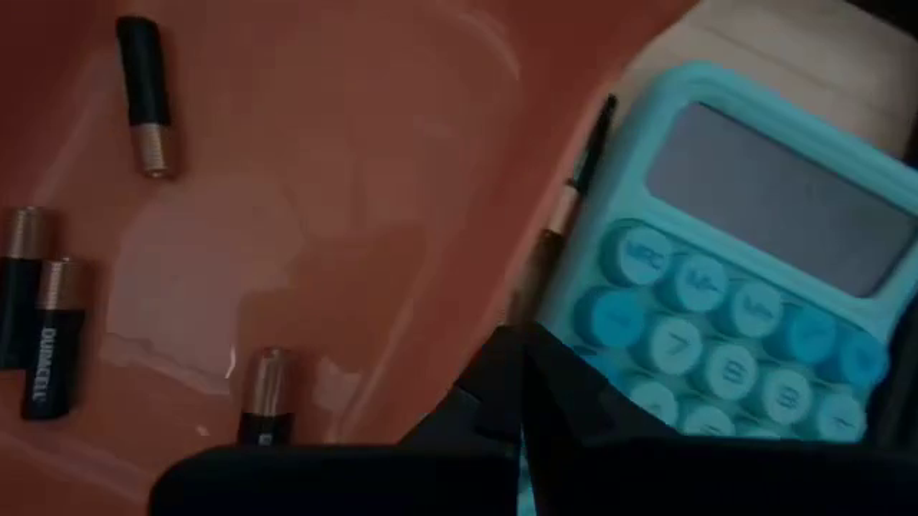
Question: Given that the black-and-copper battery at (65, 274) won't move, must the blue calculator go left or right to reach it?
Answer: left

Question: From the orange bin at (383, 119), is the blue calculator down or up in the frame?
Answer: down

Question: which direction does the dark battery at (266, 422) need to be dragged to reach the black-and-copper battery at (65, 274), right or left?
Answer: left

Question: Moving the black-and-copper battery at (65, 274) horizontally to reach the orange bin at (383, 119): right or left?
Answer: right

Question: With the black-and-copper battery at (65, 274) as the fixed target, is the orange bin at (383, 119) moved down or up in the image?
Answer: down

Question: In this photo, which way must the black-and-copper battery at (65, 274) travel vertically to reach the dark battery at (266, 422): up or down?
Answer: down

